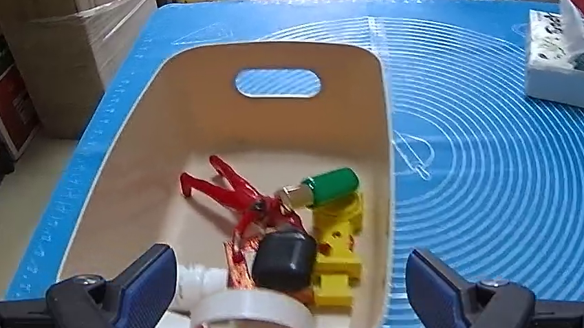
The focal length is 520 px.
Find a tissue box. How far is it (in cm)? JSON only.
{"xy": [562, 80], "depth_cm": 53.1}
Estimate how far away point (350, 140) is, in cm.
50.4
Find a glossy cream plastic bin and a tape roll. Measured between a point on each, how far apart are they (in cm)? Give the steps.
Glossy cream plastic bin: pixel (195, 111), depth ≈ 50.3 cm
Tape roll: pixel (241, 325), depth ≈ 31.7 cm
Offset across the image ≈ 16.0 cm
Depth offset = 50.3 - 31.7 = 18.6 cm
Straight-line distance = √(offset across the image² + depth offset²) = √(16.0² + 18.6²) = 24.5 cm
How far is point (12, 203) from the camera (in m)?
1.119
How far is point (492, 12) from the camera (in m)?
0.718
